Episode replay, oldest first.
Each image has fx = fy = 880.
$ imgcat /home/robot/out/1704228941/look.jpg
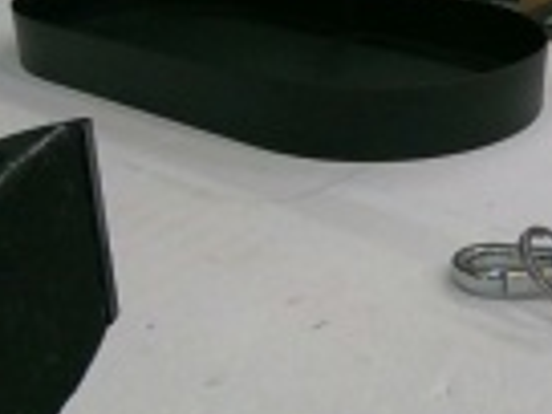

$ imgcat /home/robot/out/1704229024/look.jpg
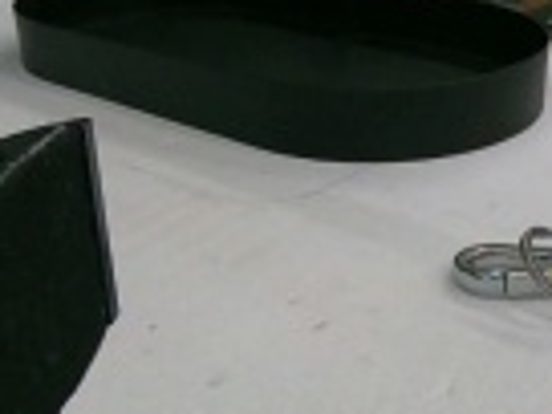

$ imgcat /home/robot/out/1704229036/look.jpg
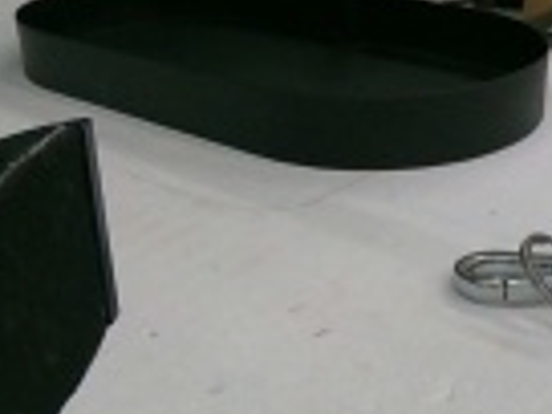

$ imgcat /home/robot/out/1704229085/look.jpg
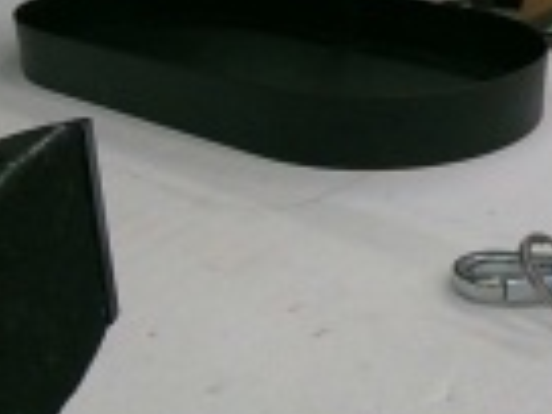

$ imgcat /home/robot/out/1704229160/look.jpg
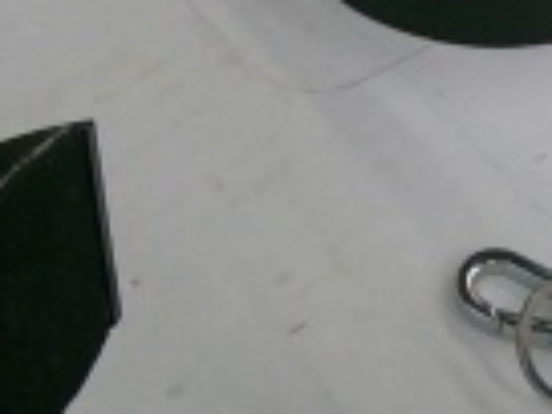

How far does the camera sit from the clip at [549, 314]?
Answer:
About 9.1 inches
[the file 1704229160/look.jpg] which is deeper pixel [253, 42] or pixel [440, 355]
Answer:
Pixel [253, 42]
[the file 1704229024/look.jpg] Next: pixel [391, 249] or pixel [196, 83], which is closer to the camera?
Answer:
Pixel [391, 249]
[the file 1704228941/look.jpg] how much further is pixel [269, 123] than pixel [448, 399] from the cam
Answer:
About 5.5 inches
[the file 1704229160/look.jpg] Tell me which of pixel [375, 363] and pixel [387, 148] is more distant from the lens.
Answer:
Pixel [387, 148]
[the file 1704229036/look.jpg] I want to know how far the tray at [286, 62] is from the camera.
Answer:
About 18.9 inches
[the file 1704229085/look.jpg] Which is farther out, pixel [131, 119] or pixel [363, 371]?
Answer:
Pixel [131, 119]
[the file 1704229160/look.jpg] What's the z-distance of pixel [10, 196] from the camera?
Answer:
About 3.1 inches
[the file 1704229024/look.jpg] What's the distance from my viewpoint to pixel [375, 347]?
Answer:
About 9.3 inches
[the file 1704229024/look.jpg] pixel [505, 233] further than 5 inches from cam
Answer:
Yes
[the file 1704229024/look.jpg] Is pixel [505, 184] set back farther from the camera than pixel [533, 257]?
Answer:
Yes
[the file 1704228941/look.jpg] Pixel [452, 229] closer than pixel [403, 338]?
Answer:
No
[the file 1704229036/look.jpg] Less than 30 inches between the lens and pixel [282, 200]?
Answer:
Yes
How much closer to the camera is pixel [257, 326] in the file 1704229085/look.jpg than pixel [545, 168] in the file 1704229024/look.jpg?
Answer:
3.0 inches
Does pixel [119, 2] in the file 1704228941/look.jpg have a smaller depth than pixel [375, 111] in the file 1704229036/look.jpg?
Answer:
No
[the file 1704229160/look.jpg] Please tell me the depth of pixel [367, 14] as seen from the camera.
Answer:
About 11.6 inches
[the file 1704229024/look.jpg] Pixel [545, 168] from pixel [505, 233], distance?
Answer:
About 2.2 inches
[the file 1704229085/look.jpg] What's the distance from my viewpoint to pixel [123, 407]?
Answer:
About 8.9 inches
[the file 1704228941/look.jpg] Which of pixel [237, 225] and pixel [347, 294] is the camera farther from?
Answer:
Pixel [237, 225]
